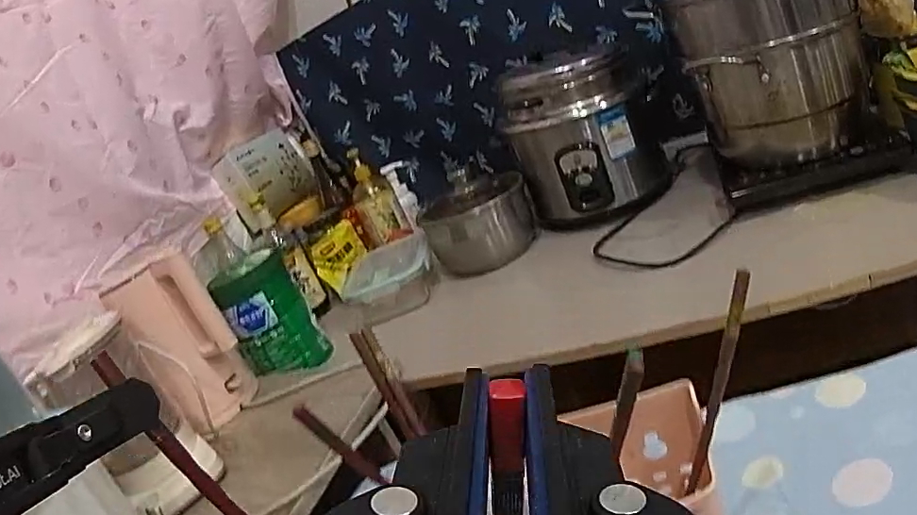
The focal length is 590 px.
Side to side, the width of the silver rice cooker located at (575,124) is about two hundred twelve millimetres.
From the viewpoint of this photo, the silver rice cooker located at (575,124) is eight hundred fifty-two millimetres away.
